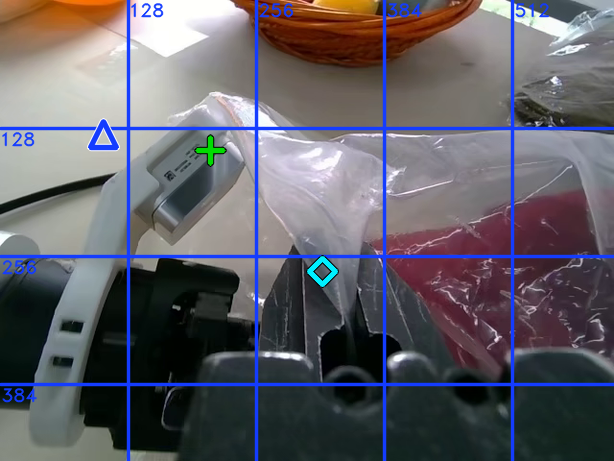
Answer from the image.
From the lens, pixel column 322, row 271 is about 0.08 meters away.
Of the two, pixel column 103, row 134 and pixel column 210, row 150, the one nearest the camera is pixel column 210, row 150.
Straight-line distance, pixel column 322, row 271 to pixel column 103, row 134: 0.22 meters.
